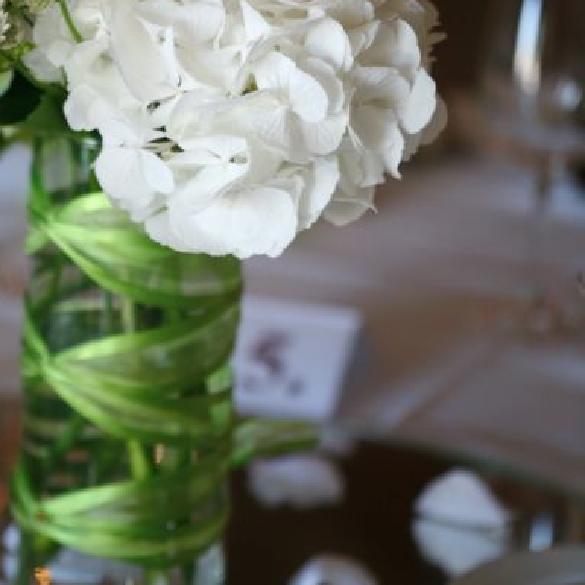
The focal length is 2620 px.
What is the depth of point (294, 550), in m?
1.321
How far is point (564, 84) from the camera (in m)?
1.805
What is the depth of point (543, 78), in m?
1.813
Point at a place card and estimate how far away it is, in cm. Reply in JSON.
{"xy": [294, 357], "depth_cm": 156.5}
